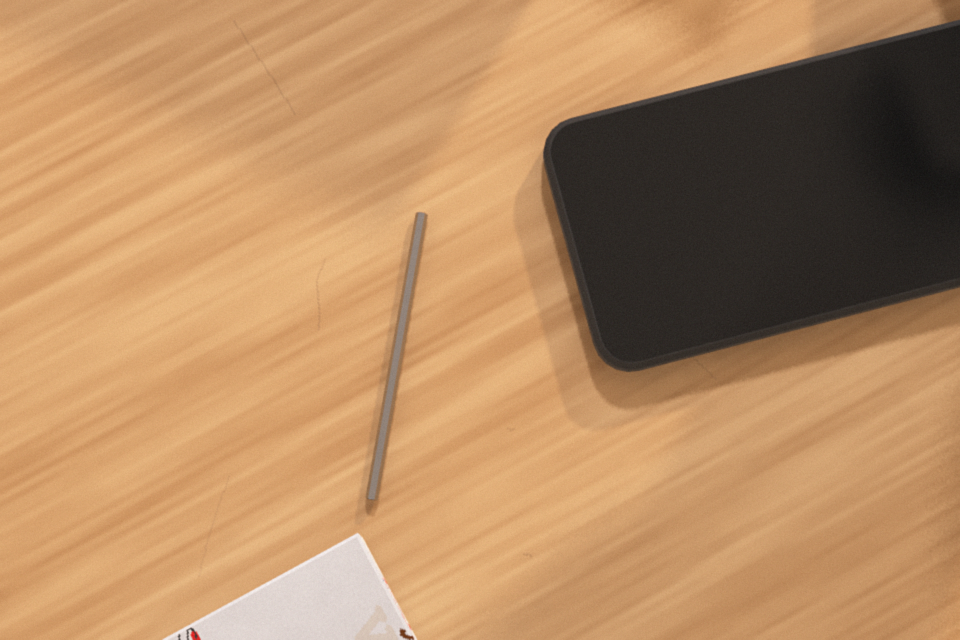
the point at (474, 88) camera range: 557 mm
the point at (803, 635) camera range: 531 mm
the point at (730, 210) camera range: 543 mm
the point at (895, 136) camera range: 547 mm
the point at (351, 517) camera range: 536 mm
